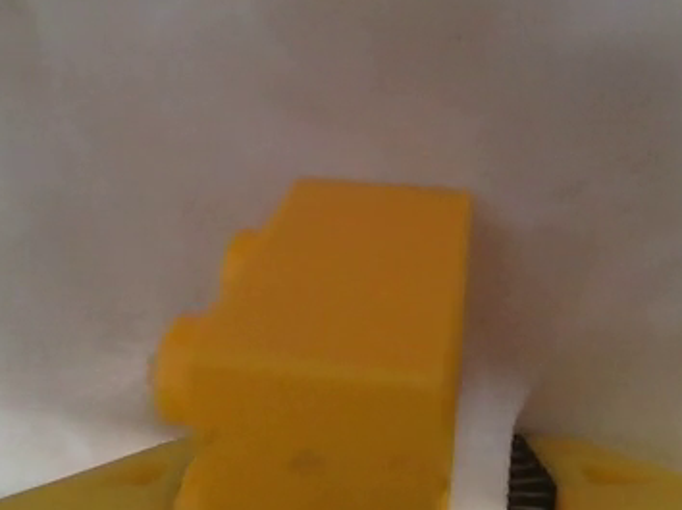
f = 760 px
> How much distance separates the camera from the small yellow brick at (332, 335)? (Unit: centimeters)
5.7
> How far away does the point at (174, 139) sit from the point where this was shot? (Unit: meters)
0.082
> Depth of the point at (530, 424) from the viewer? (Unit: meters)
0.091
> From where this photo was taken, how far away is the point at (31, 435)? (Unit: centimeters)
11.0
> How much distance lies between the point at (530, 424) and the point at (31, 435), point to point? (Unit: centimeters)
6.8
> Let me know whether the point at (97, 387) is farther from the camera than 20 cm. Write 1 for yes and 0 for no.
0
